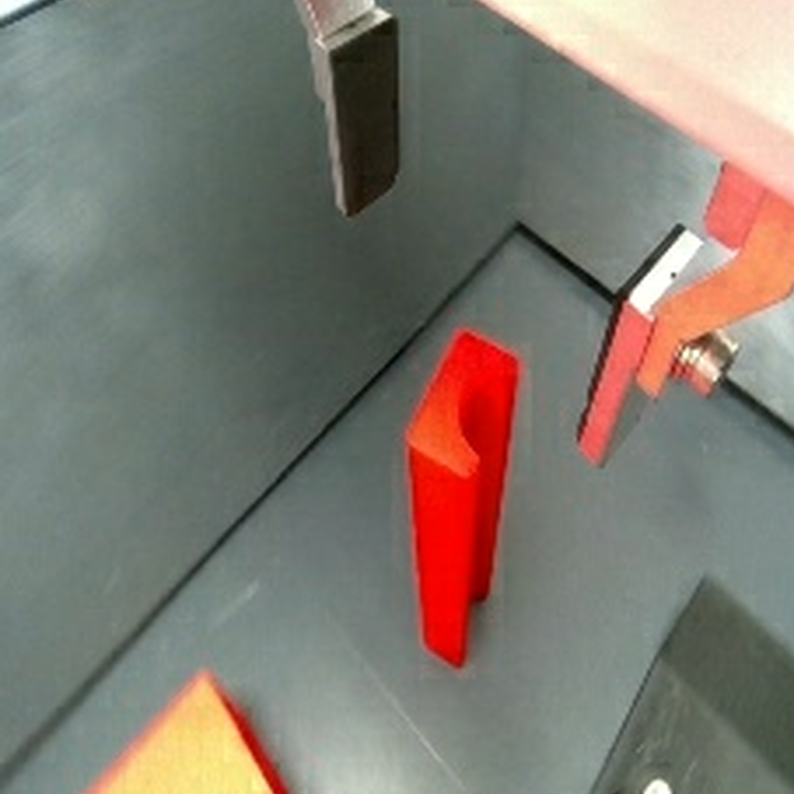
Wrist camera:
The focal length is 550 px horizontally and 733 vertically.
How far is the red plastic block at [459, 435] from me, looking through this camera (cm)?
16.7
